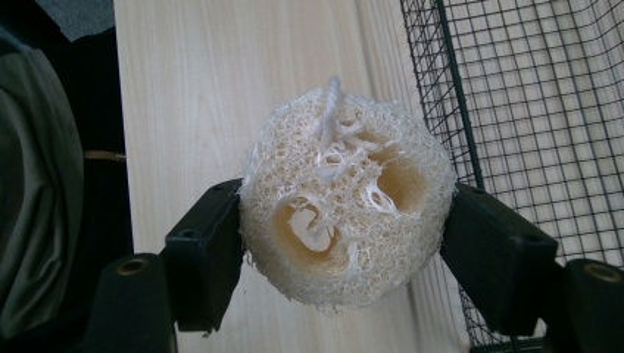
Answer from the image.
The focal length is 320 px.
The camera's distance to the basket at [545, 96] comes out to 0.246 metres.
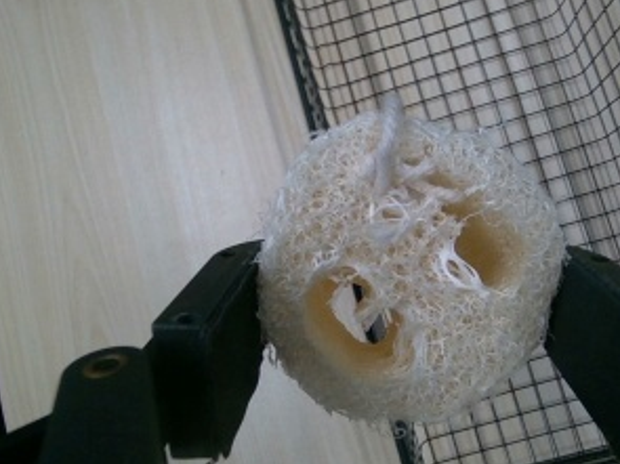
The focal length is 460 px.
The camera's distance to the basket wall at [356, 68] comes out to 0.270 metres.
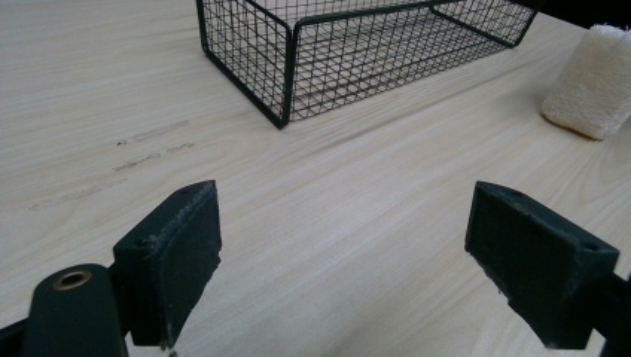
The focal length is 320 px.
The camera's distance to the loofah at [588, 82] comes out to 0.272 metres.
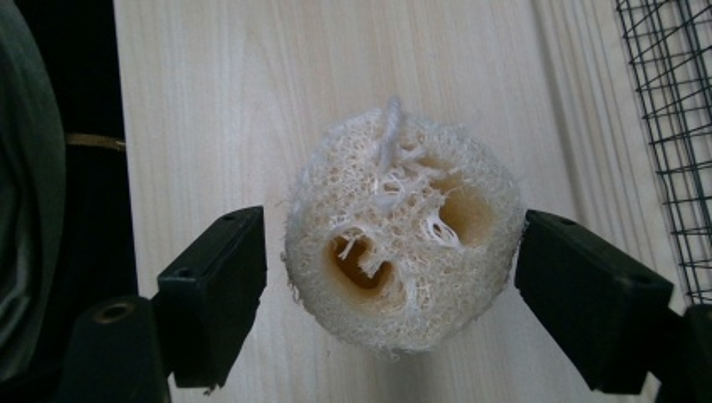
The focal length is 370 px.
The camera's distance to the sponge at [398, 235] comes out to 0.089 metres.
